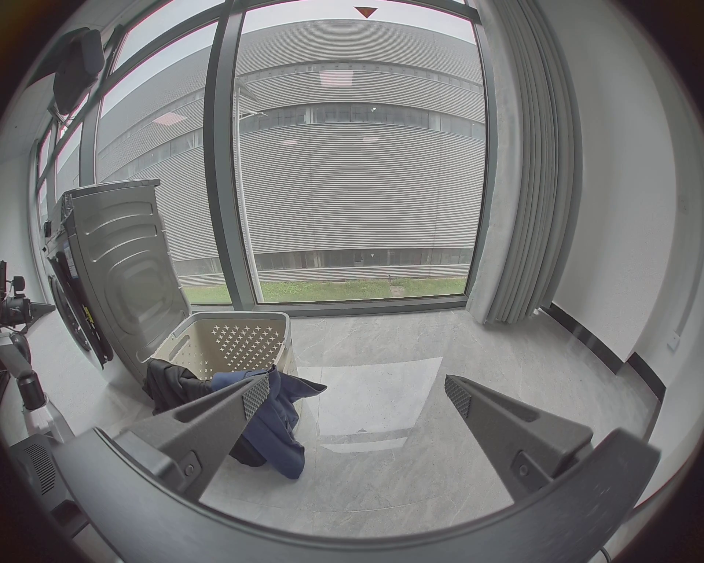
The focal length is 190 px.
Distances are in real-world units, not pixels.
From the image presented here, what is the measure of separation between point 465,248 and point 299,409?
4.037 ft

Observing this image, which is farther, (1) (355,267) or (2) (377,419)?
(1) (355,267)

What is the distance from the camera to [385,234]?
103.1 centimetres

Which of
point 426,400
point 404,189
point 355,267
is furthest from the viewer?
point 355,267

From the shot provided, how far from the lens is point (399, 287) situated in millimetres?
1177

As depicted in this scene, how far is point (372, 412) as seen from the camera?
1.915 feet

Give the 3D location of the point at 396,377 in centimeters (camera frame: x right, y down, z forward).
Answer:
(18.1, 39.2, 72.1)

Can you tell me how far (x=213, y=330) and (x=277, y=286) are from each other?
1.888ft

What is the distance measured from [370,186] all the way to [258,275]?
0.812 meters

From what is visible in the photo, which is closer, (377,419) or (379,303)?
(377,419)

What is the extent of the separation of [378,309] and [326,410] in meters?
0.663

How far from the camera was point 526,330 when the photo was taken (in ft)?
2.928

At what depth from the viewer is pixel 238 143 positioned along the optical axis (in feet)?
2.506

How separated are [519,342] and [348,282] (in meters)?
1.047

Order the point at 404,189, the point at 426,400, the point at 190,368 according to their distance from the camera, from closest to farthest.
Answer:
the point at 190,368
the point at 426,400
the point at 404,189

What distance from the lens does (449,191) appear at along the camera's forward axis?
94.7cm

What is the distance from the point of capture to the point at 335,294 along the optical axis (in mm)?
1166

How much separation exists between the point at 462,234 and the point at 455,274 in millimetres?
271

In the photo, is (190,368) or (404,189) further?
(404,189)

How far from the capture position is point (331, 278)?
1.117m

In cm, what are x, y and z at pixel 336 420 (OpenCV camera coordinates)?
(-5.3, 46.9, 55.6)

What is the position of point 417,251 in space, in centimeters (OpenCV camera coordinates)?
(38.4, -17.9, 108.6)

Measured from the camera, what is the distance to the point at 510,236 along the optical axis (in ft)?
2.452
